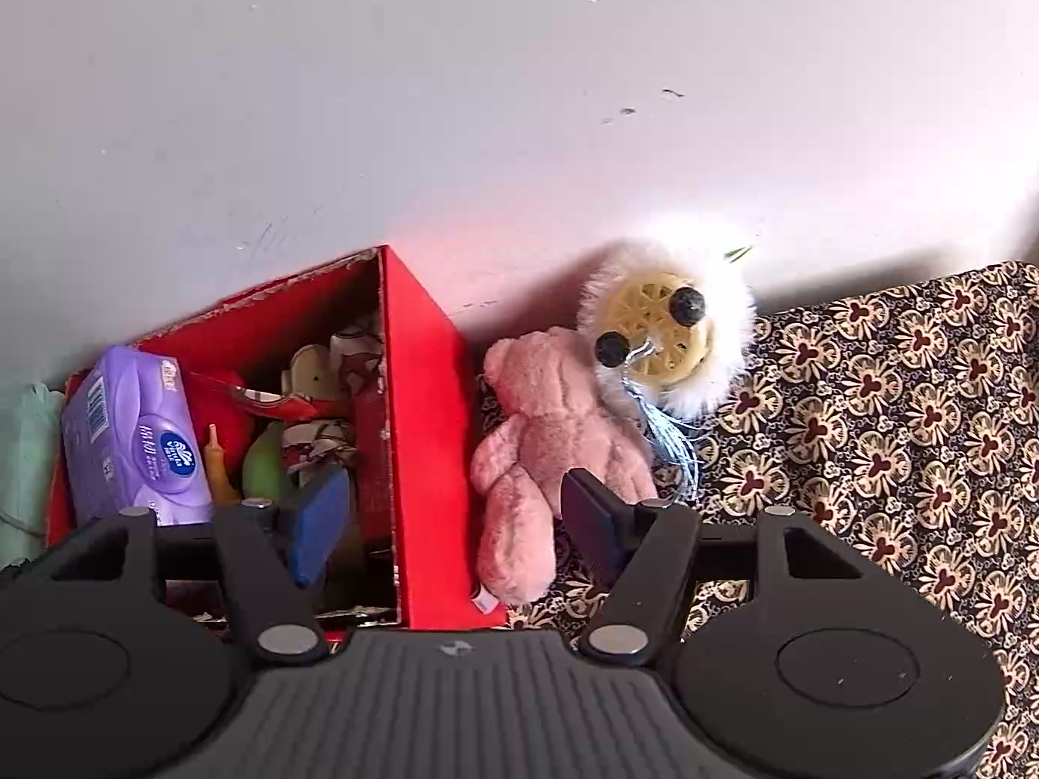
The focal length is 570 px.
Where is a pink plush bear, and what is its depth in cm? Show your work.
Pixel: (555, 429)
Opposite edges: (471, 470), (650, 458)
Span in the image = √((650 - 471)² + (470 - 458)²) = 179 px
Actual span ≈ 9.4 cm
Distance from the camera = focal length × actual span / span in the image = 570 × 9.4 / 179 = 29.9 cm
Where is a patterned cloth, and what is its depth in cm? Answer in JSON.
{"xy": [899, 415], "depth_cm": 25.0}
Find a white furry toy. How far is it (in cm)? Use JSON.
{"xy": [681, 306], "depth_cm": 25.0}
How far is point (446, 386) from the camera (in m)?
0.305
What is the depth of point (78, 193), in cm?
22.6
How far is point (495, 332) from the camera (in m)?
0.360
